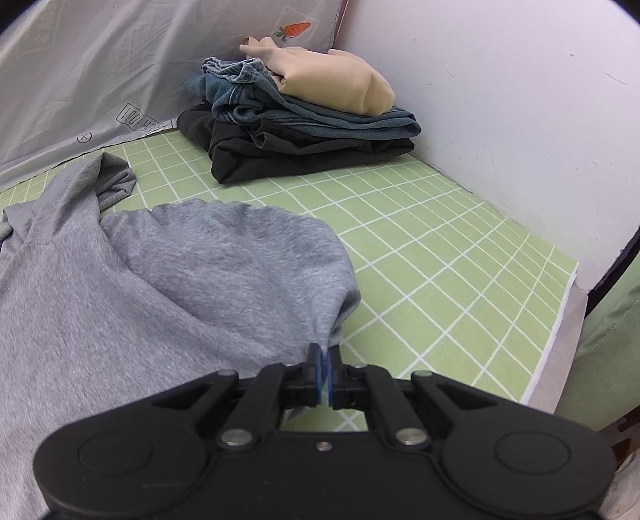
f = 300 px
Input: The green mat at column 440, row 256 is how far from the camera?
Output: Measured from the camera, the green mat at column 440, row 256 is 11.9 inches away.
Input: Please determine how far apart the green mat at column 440, row 256 and point column 275, row 84 are.
Output: Between the green mat at column 440, row 256 and point column 275, row 84, the distance is 10.6 inches.
Input: Of point column 280, row 116 and point column 539, row 316, which is a longer way from the camera?
Output: When point column 280, row 116 and point column 539, row 316 are compared by camera distance, the farther is point column 280, row 116.
Input: Looking at this photo, what's the depth of point column 288, row 40?
Output: The camera sees point column 288, row 40 at a depth of 16.9 inches.
Input: How long would a straight line from point column 196, row 189 to point column 498, row 303 be?
Output: A straight line from point column 196, row 189 to point column 498, row 303 would be 14.0 inches long.
Input: What's the distance to point column 196, row 189 from the camera position?
Output: Relative to the camera, point column 196, row 189 sits at a depth of 12.3 inches.
